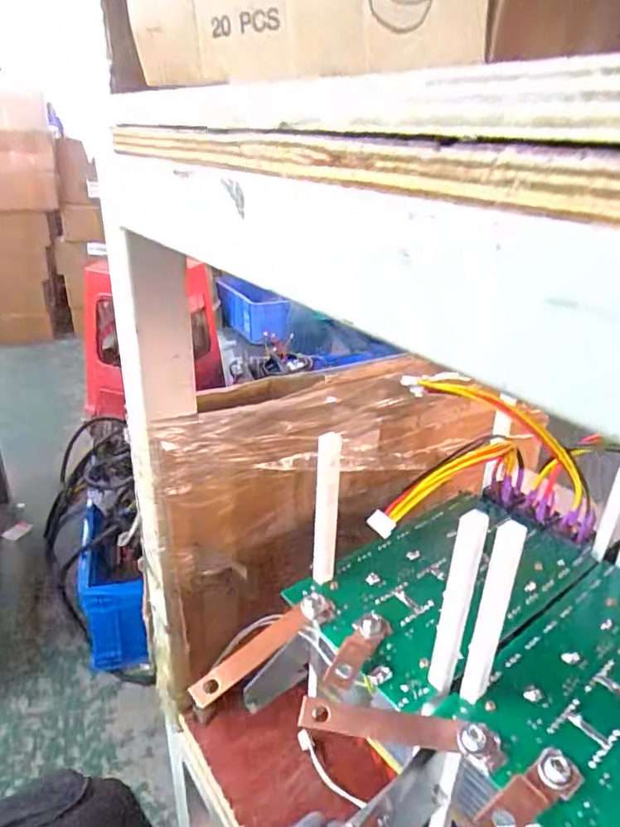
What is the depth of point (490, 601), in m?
0.325
